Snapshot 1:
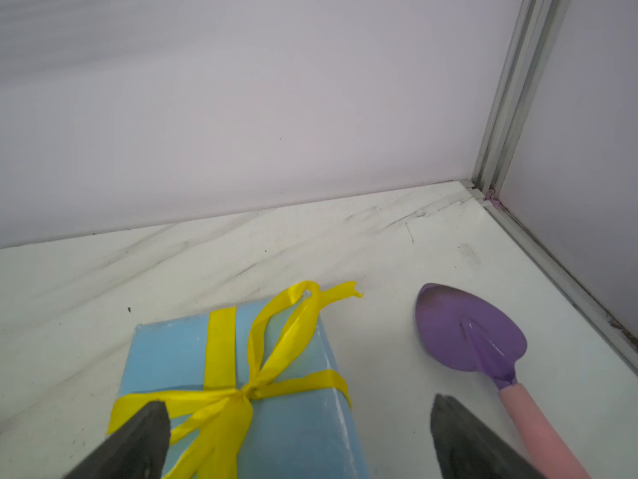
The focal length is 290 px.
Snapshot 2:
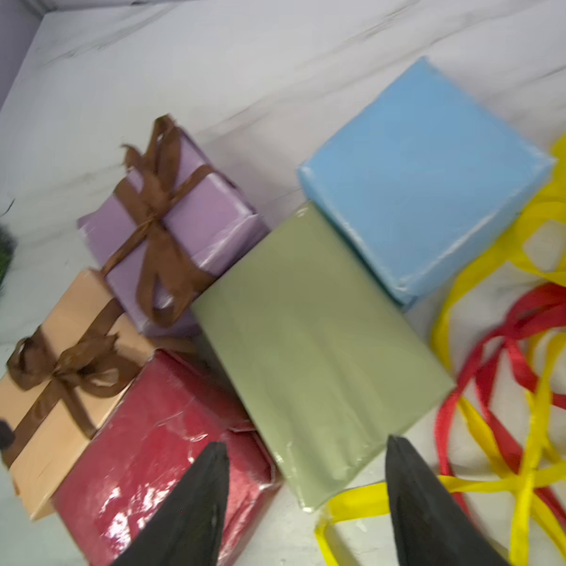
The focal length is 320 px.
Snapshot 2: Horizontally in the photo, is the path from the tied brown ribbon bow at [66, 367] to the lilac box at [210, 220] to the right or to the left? right
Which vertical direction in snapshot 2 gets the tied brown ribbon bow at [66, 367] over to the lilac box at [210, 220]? up
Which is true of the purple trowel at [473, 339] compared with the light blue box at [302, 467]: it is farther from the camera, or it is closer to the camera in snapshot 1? farther
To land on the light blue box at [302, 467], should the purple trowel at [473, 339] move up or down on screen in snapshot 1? down
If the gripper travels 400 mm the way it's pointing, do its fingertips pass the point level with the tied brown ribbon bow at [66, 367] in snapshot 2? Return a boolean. true
